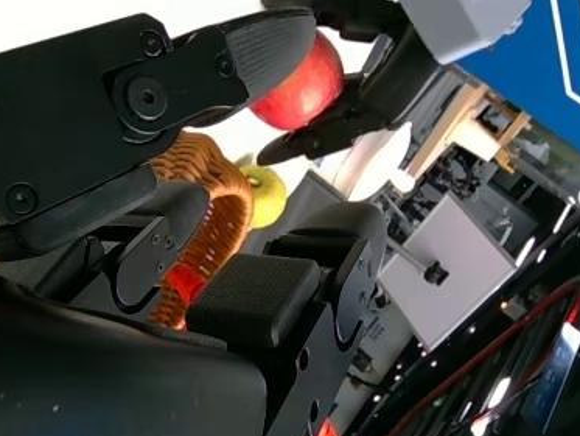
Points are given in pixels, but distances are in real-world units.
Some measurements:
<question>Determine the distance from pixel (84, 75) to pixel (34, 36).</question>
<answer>8.3in</answer>
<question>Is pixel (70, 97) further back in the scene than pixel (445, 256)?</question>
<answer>No</answer>
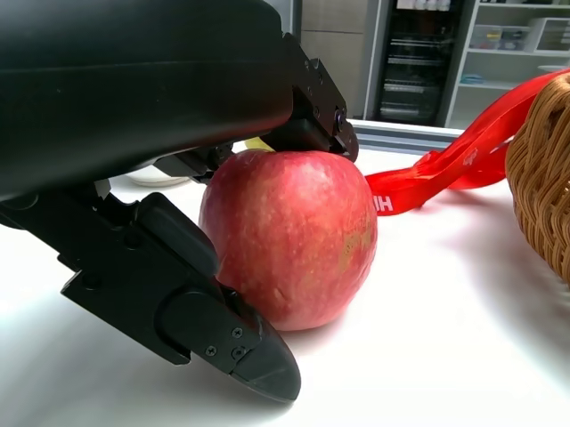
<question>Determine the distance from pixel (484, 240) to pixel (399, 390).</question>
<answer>5.1in</answer>
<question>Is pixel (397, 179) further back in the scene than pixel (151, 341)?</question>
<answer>Yes</answer>
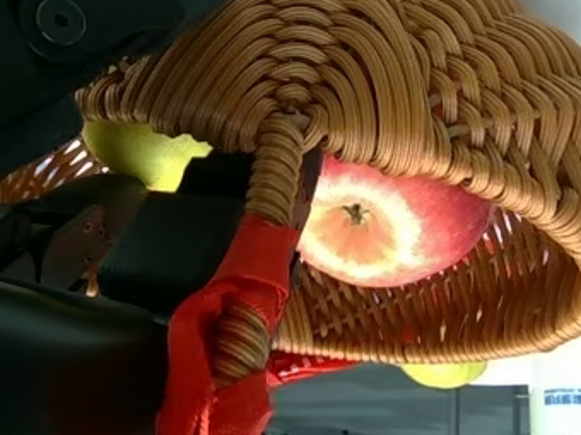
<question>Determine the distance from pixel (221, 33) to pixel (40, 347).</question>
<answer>2.9in</answer>
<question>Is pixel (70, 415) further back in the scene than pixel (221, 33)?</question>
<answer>No</answer>
